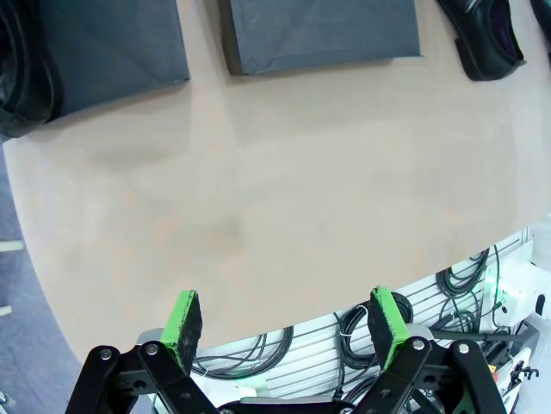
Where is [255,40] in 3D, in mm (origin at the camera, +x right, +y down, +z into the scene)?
(-18, -160, 262)

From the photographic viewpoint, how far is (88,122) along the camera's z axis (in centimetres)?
30.0

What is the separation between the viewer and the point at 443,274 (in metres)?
0.613

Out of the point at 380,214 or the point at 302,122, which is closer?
the point at 302,122

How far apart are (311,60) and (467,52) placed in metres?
0.280

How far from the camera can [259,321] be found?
1.266 feet

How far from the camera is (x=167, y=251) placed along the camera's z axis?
0.346m

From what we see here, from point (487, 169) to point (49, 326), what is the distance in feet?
5.649

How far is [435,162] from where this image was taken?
0.404 meters

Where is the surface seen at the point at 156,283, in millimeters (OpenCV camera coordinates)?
(-143, 88, 349)

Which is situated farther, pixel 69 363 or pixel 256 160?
pixel 69 363

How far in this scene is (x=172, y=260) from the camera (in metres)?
0.349

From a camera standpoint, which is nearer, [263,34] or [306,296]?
[263,34]

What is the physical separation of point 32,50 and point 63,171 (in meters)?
0.166

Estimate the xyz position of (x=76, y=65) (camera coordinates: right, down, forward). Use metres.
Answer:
(-0.185, -0.134, 0.225)

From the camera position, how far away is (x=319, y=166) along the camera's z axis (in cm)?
36.7

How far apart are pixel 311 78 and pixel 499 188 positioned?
1.262 ft

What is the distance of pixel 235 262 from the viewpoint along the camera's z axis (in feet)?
1.198

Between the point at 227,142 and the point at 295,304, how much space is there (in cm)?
21.9

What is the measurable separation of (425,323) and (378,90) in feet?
1.796

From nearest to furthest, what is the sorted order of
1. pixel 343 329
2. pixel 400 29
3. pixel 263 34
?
pixel 263 34 → pixel 400 29 → pixel 343 329

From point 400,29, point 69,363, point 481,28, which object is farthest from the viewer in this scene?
point 69,363

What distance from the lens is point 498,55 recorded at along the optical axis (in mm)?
316
